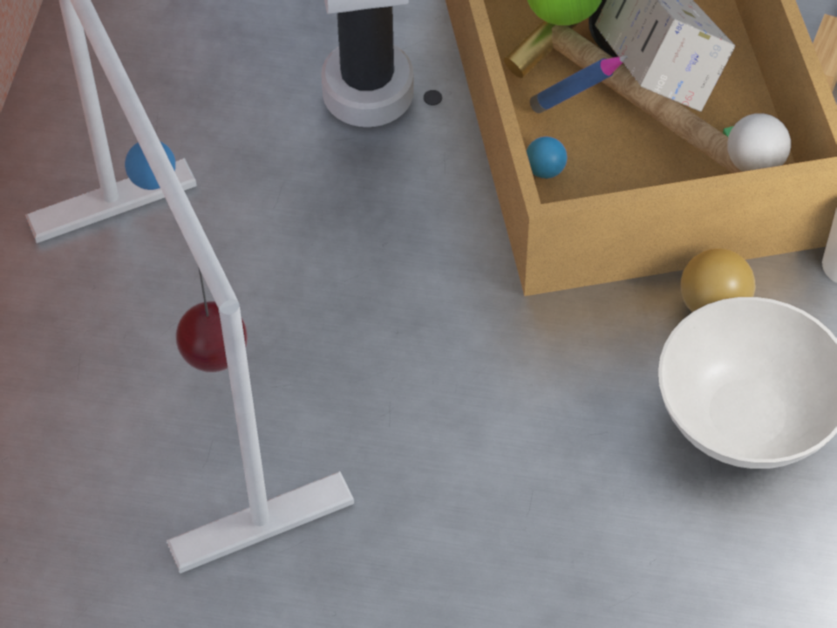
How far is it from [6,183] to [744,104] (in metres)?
0.717

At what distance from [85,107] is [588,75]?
0.470 m

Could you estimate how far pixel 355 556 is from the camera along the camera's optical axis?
69.58 inches

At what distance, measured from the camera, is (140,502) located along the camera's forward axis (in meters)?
1.797

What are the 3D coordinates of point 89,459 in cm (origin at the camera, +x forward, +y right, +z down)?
(182.1, -28.8, 12.7)

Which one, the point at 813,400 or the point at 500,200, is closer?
the point at 813,400

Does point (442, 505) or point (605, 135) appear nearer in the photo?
point (442, 505)

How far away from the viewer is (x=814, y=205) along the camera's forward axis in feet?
6.173

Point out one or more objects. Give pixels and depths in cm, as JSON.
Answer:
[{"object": "ball", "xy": [716, 278], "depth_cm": 184.5}]

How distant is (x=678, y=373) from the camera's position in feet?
6.016

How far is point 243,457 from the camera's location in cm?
167.7

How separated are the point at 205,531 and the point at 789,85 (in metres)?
0.695

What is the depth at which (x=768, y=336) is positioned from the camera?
1853 mm

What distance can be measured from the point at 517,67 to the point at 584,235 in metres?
0.254

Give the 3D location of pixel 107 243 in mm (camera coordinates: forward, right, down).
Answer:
(1949, -291, -66)

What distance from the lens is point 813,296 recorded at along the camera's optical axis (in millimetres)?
1911

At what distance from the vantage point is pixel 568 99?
2.037 metres
